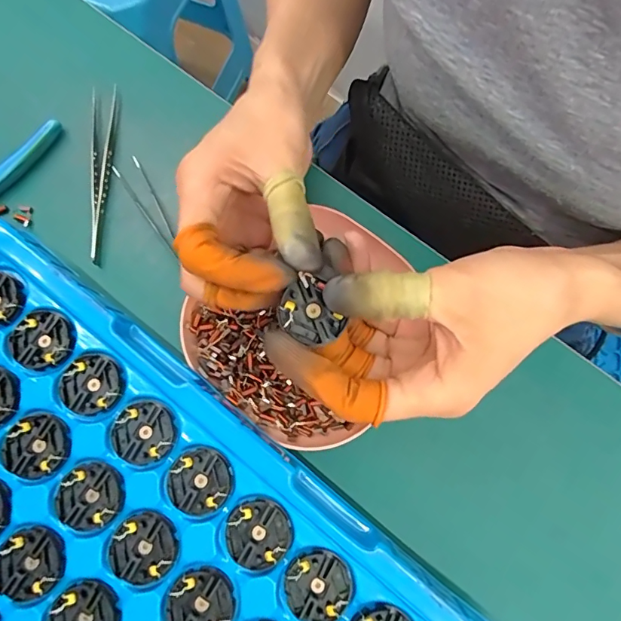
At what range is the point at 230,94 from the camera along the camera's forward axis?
3.291ft

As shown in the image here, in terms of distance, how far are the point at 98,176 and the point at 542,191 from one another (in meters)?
0.287

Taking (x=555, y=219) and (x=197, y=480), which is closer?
(x=197, y=480)

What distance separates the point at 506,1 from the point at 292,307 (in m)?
0.165

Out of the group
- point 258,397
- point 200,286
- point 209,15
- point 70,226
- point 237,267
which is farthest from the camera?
point 209,15

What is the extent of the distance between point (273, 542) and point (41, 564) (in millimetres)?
111

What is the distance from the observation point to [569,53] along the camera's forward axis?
0.695 ft

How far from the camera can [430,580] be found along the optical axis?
0.708ft

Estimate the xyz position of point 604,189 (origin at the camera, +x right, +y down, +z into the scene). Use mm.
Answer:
(158, -65, 253)

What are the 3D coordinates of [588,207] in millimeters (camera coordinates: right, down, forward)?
(159, -59, 269)

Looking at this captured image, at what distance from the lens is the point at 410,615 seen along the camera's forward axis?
222mm

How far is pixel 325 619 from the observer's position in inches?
8.64

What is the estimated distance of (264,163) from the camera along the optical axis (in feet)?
0.720

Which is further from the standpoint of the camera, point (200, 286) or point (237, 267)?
point (200, 286)

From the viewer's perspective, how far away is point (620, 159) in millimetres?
231

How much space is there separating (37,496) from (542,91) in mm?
318

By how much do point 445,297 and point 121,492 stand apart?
0.183 m

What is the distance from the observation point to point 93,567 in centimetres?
22.6

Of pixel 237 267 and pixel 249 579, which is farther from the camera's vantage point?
pixel 249 579

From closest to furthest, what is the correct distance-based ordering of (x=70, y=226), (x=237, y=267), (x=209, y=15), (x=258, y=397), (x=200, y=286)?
(x=237, y=267) < (x=200, y=286) < (x=258, y=397) < (x=70, y=226) < (x=209, y=15)

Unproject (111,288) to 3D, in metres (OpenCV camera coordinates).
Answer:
(-0.131, -0.015, 0.311)

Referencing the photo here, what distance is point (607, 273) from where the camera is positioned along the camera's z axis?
0.676 feet

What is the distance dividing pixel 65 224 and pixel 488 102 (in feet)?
0.896
